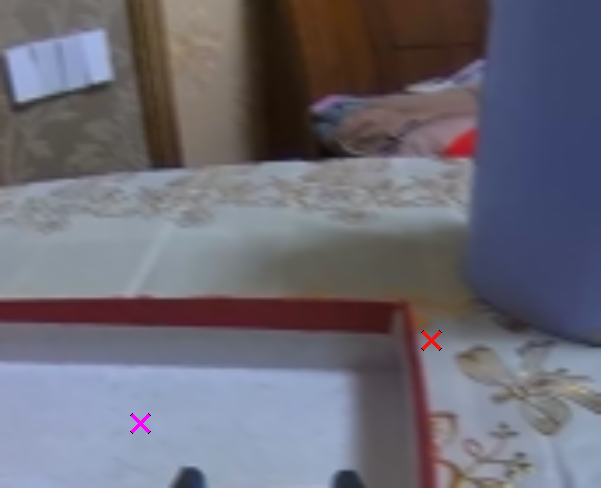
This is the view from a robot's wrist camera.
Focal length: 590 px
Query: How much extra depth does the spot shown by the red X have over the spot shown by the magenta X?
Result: 5.0 cm
